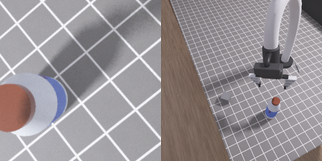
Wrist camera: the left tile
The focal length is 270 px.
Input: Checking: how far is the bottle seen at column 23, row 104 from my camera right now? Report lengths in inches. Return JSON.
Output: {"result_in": 6.7}
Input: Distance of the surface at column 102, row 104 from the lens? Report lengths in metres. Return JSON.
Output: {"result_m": 0.295}
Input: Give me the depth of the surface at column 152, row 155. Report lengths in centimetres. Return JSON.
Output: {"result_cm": 29.1}
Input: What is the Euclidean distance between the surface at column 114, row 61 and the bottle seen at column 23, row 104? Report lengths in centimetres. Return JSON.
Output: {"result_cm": 14.8}
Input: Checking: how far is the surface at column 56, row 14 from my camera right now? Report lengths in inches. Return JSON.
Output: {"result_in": 11.8}
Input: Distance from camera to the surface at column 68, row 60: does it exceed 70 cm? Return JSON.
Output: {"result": false}
